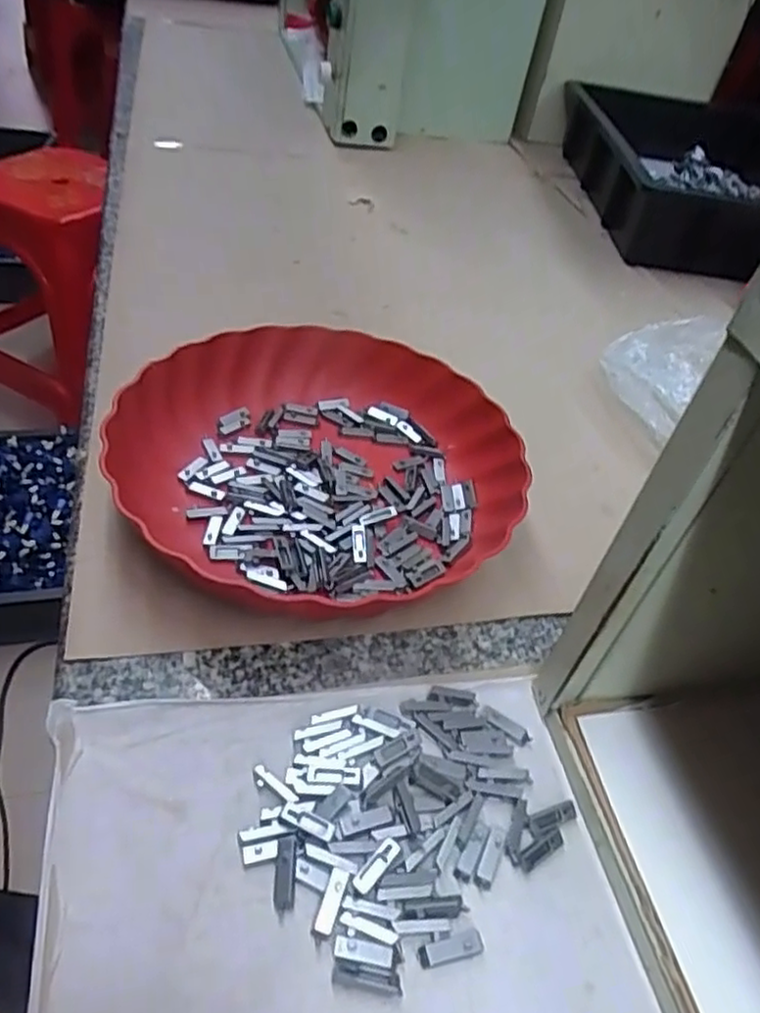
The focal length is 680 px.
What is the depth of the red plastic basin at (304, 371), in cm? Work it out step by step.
Edge pixels: (99, 465), (530, 465)
Physical span ~ 26.9 cm
Apparent span = 530 - 99 = 431 px
Distance = focal length * physical span / apparent span = 680 * 26.9 / 431 = 42.4 cm
